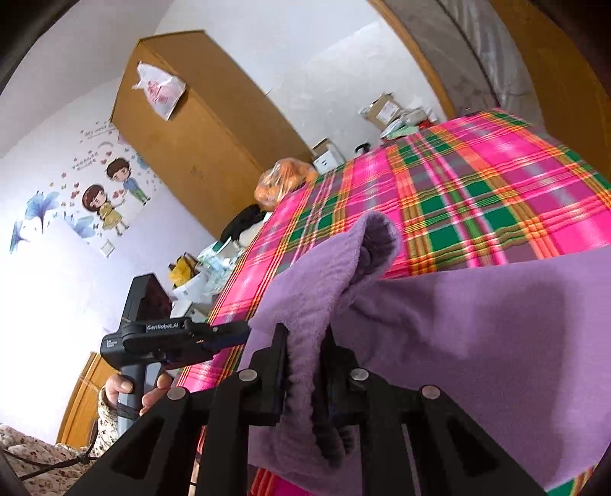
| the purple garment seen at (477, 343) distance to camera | 127 mm |
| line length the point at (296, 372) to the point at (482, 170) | 368 mm |
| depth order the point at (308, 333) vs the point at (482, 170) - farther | the point at (482, 170) |
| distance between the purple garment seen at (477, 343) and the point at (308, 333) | 127 mm |
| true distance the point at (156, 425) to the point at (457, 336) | 185 mm |
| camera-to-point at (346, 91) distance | 1111 mm |
